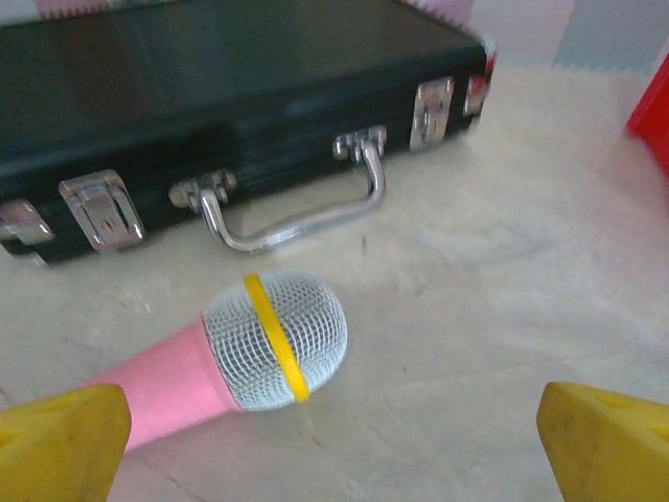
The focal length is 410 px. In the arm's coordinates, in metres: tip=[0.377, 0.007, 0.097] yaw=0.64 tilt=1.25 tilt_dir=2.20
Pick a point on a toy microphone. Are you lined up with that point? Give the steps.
Toy microphone: pixel (274, 339)
Going straight down, the gripper lands at: (329, 501)
Offset right in the picture: about -0.017 m
Offset up in the picture: about 0.035 m
Picture right, in the arm's axes = (cos(yaw), sin(yaw)) = (cos(0.64), sin(0.64)) = (0.802, 0.597)
Picture up, in the arm's axes = (-sin(yaw), cos(yaw)) = (-0.597, 0.802)
Move = offset right * picture right + offset up * picture up = -0.017 * (0.802, 0.597) + 0.035 * (-0.597, 0.802) = (-0.035, 0.018) m
Goal = tip + move = (0.377, 0.007) + (-0.035, 0.018) = (0.342, 0.025) m
Distance to move = sqrt((-0.035)^2 + 0.018^2) = 0.039 m
Lined up (within 0.02 m)? 0.039 >= 0.02, so no
